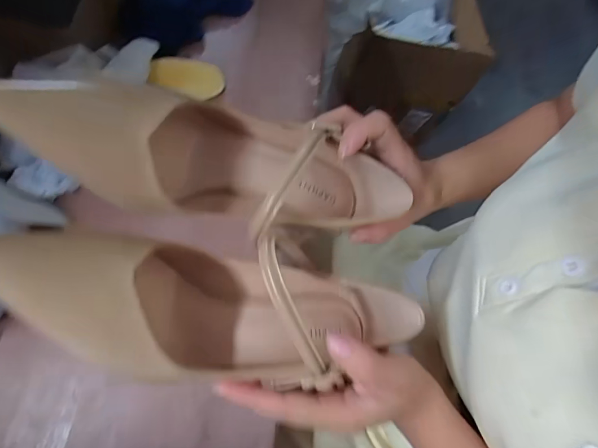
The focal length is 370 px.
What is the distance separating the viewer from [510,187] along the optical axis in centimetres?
30.5

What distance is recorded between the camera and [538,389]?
0.224m

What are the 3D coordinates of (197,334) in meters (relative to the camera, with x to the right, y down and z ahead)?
(-0.067, 0.072, 0.238)

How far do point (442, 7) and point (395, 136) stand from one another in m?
1.142

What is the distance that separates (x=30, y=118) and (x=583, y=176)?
30.8cm

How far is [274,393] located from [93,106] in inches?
7.41

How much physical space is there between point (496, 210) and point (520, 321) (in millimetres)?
94

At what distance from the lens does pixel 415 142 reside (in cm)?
131.7

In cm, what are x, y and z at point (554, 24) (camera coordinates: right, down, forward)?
(112.8, -89.1, 178.1)

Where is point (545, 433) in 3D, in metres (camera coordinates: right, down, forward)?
(0.131, 0.113, 0.214)

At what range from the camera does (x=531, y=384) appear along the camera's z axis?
0.748 feet

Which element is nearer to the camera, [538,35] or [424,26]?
[424,26]

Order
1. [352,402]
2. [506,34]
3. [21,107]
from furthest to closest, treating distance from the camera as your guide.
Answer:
[506,34] > [352,402] > [21,107]

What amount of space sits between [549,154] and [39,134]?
32.4 cm

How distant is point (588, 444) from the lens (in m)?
0.197

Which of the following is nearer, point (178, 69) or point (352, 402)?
point (352, 402)

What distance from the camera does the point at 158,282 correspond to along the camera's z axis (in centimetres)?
23.9

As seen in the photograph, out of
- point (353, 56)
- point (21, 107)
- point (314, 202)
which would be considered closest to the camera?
point (21, 107)

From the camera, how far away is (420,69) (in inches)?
43.15

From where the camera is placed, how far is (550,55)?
1839 mm

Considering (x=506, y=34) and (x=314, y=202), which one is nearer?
(x=314, y=202)

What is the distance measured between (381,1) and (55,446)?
1251mm

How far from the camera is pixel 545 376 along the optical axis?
22.3 cm
